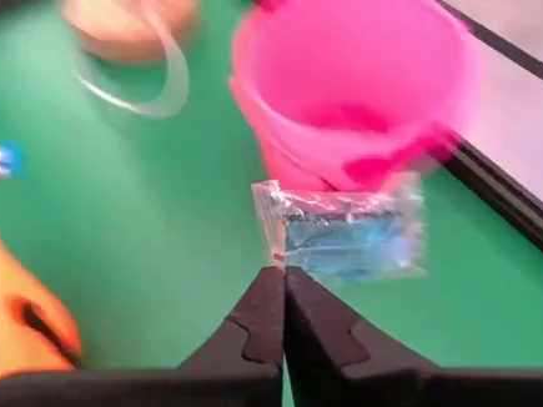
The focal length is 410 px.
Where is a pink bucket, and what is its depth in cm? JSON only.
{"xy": [353, 83], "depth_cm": 33.9}
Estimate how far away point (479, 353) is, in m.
0.276
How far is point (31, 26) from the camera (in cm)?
47.2
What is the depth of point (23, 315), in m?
0.200
